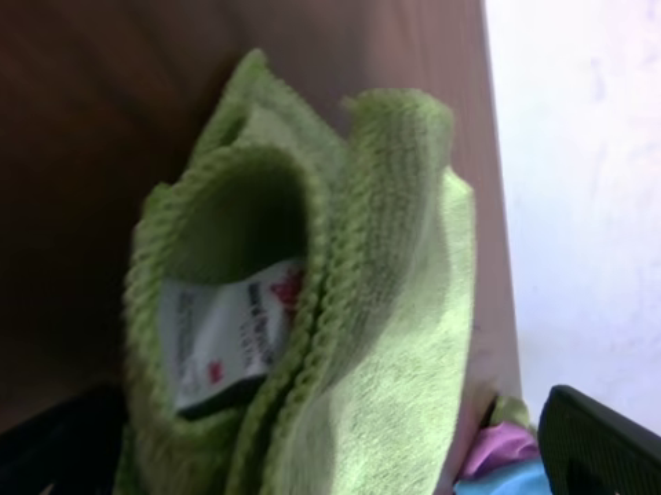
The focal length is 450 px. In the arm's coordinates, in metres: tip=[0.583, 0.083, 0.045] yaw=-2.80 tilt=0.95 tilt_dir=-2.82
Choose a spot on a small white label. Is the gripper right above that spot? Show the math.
Small white label: pixel (223, 322)
Where the gripper would land: (174, 320)
Gap right in the image ≈ -0.013 m, after correcting for the viewing angle (in raw pixels, the point is right of the landing spot)
Gap up in the image ≈ 0.023 m
Image right, in the arm's axes = (cos(yaw), sin(yaw)) = (cos(-2.80), sin(-2.80)) = (-0.942, -0.335)
Image up, in the arm's axes = (-sin(yaw), cos(yaw)) = (0.335, -0.942)
Move = gap right × image right + gap up × image up = -0.013 × (-0.942, -0.335) + 0.023 × (0.335, -0.942) = (0.020, -0.017) m
Target = tip + move = (0.583, 0.083) + (0.020, -0.017) = (0.603, 0.066) m
Length of the move = √(0.020² + (-0.017)²) = 0.026 m
Lined up (within 0.02 m)? 0.026 ≥ 0.02, so no
